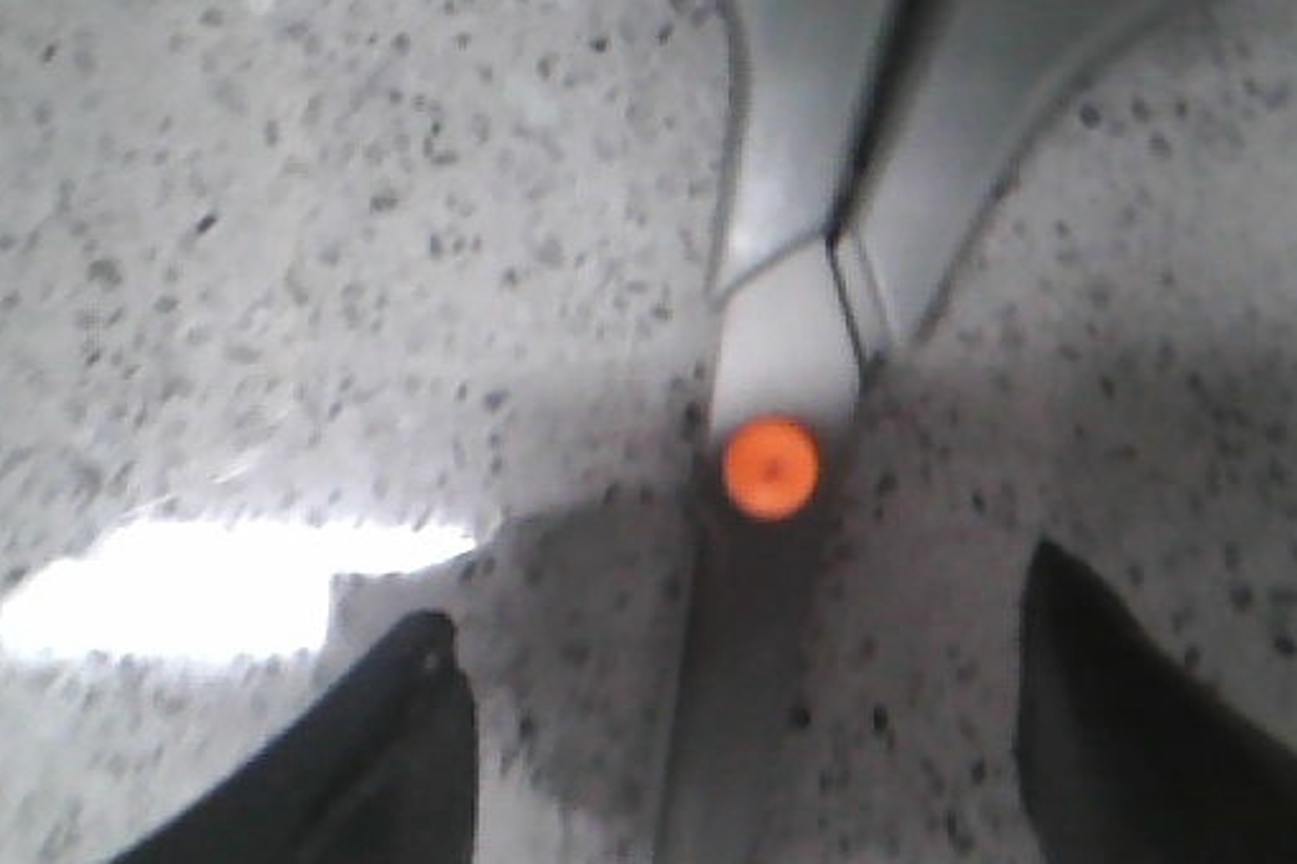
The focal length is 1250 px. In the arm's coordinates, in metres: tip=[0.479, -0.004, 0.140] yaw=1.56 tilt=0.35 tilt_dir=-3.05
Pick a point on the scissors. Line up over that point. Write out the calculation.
Scissors: pixel (916, 11)
Where the gripper would land: (765, 647)
Error right in the image: about 0.016 m
Error up in the image: about 0.067 m
Image right, in the arm's axes = (cos(yaw), sin(yaw)) = (cos(1.56), sin(1.56)) = (0.011, 1.000)
Image up, in the arm's axes = (-sin(yaw), cos(yaw)) = (-1.000, 0.011)
Move = error right * image right + error up * image up = 0.016 * (0.011, 1.000) + 0.067 * (-1.000, 0.011) = (-0.067, 0.017) m
Target = tip + move = (0.479, -0.004) + (-0.067, 0.017) = (0.412, 0.013) m
Length of the move = sqrt((-0.067)^2 + 0.017^2) = 0.069 m
Lined up before moving (within 0.02 m)? 0.069 >= 0.02, so no
